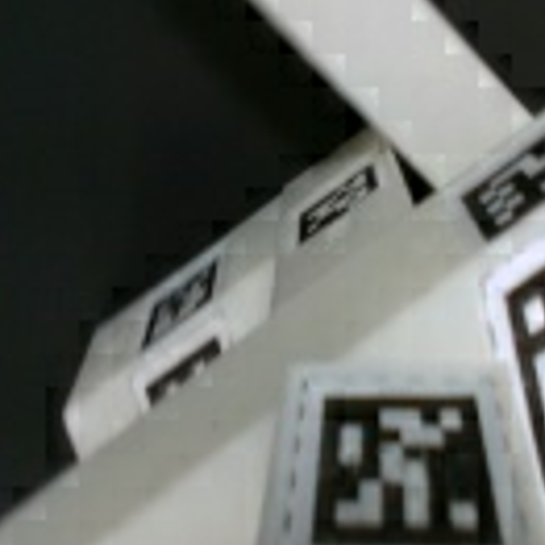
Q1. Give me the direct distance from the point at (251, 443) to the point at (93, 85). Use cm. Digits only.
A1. 10.6

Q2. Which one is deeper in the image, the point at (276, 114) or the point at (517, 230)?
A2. point at (276, 114)

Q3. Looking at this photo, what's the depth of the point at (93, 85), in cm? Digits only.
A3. 19.1

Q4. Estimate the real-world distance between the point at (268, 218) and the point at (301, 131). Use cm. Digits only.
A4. 1.8

